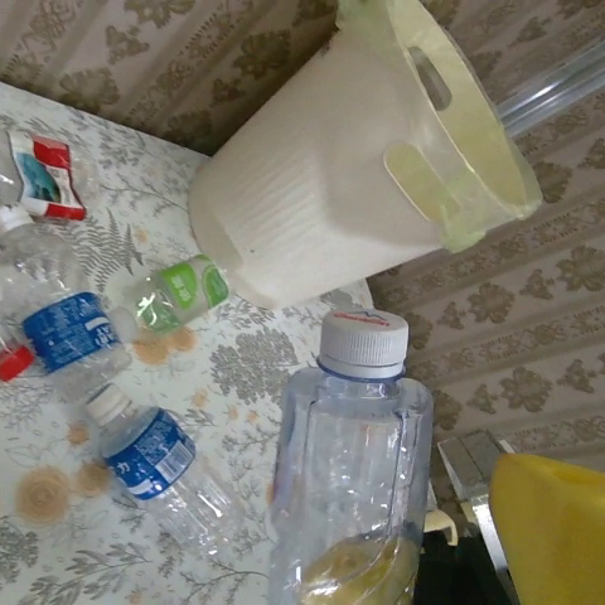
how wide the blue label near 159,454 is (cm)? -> It's about 5.8 centimeters across.
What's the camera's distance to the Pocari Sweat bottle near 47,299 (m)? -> About 0.376 meters from the camera.
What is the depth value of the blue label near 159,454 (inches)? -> Depth: 14.8 inches.
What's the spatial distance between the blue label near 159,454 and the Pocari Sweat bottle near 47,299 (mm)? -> That's roughly 147 millimeters.
